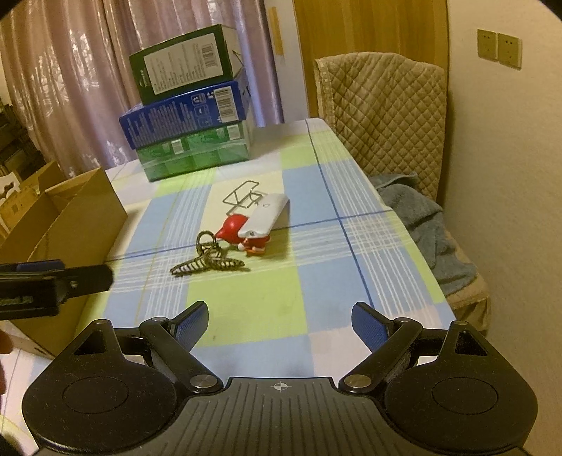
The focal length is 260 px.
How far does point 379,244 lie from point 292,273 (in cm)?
12.5

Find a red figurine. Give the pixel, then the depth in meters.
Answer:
[232, 228], 0.357 meters

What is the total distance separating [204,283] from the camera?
342 millimetres

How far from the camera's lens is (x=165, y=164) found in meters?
0.56

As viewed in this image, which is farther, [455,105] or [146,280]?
[455,105]

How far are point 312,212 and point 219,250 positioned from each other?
0.15 metres

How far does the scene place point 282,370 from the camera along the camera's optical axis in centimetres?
24.2

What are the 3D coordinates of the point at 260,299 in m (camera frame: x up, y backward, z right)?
(-0.067, -0.312, -0.024)

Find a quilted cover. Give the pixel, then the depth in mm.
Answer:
[383,109], 643 mm

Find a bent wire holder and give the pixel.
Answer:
(244, 195)

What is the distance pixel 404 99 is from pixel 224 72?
0.51 m

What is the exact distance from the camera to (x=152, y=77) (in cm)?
41.3

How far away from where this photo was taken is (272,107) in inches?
56.08

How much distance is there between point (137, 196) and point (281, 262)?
16.63 inches

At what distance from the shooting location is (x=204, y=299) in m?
0.32

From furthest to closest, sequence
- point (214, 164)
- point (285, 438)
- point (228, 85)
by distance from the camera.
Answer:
1. point (214, 164)
2. point (228, 85)
3. point (285, 438)

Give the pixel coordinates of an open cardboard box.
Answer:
[81,218]

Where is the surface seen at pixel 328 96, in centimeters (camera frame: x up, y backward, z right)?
(39.1, -61.5, 12.8)

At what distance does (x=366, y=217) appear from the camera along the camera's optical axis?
1.262 feet

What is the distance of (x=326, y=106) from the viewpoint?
638 mm

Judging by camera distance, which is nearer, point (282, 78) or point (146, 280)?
point (146, 280)

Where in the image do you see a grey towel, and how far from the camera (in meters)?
(429, 225), 0.663 meters
